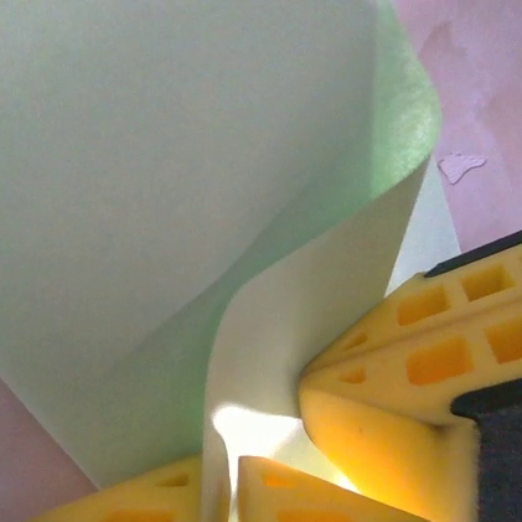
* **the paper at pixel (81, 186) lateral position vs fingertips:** Left 22 mm.
